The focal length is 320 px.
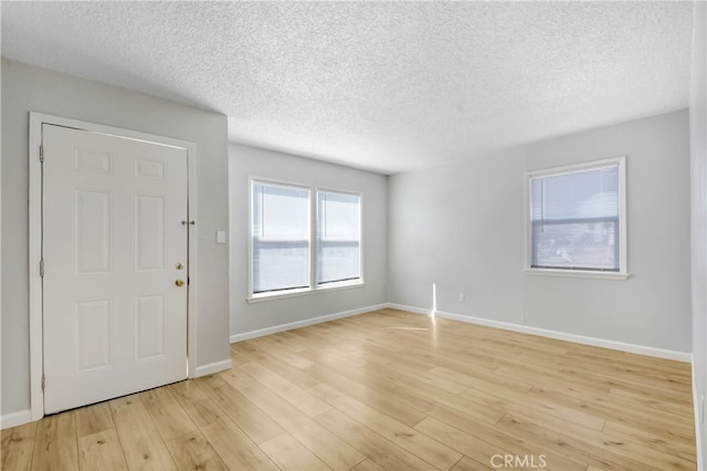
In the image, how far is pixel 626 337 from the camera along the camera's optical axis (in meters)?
3.62

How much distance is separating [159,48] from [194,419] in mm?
2624

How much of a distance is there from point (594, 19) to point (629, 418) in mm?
2692

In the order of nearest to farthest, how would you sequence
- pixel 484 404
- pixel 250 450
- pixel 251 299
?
pixel 250 450
pixel 484 404
pixel 251 299

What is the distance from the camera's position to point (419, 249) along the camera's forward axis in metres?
5.75

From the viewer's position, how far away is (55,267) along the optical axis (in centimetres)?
242

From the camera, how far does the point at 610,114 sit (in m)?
3.39

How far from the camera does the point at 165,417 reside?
2.35 m

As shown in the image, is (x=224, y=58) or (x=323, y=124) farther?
(x=323, y=124)

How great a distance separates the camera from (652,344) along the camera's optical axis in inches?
137

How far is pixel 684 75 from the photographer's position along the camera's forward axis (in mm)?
2586

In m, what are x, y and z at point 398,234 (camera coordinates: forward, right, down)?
(6.12, 0.86, -0.01)

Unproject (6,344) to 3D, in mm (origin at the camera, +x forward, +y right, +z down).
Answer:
(2232, -2433, 762)

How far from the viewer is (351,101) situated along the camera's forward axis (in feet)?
9.86

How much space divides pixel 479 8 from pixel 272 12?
1.19 meters

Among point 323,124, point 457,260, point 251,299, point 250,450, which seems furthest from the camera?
point 457,260

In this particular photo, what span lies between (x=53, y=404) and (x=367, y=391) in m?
2.39

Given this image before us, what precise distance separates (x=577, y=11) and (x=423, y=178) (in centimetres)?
386

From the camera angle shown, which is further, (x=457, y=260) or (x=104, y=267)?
(x=457, y=260)

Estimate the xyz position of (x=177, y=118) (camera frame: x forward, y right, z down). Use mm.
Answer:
(3008, -1662, -1100)

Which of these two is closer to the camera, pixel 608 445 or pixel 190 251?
pixel 608 445

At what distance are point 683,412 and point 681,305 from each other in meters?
1.50

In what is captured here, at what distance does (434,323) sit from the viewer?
502cm
